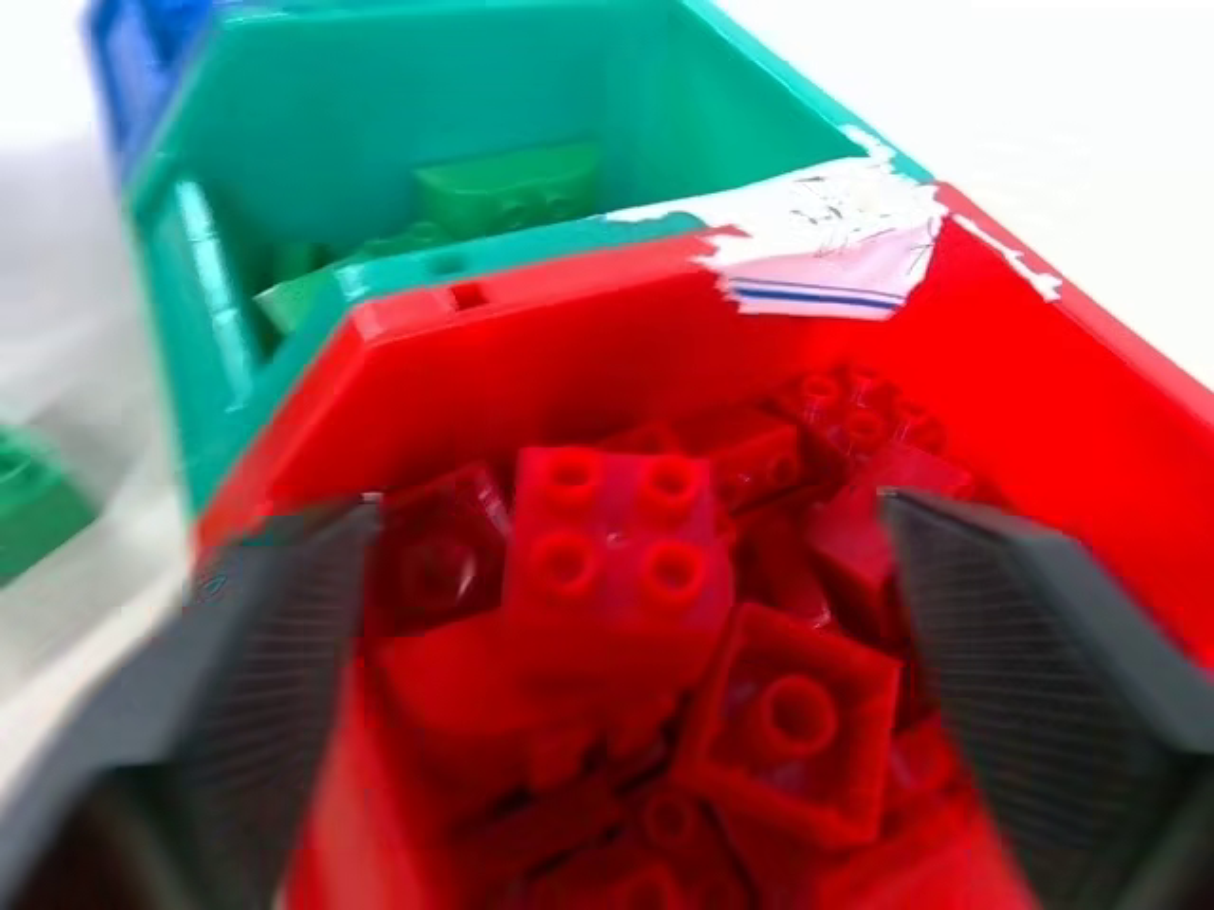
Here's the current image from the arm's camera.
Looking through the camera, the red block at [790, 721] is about 115 mm away.
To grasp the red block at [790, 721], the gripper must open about 29 mm.
